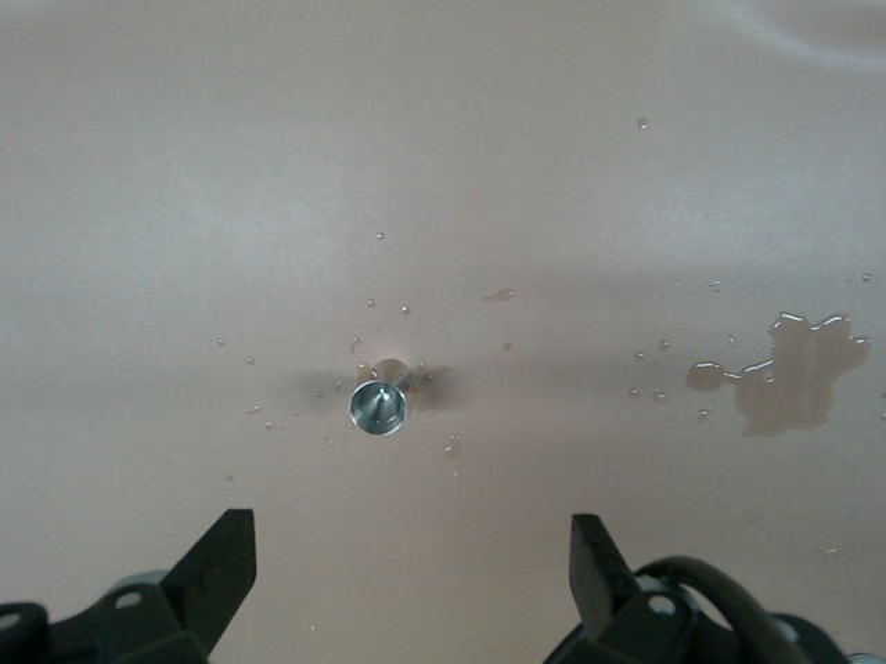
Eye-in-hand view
How far back from the lens is the small metal cup at (x=378, y=408) in mm?
462
Is the small metal cup at (x=378, y=408) rightward of where the gripper currently is? Yes or no?
no
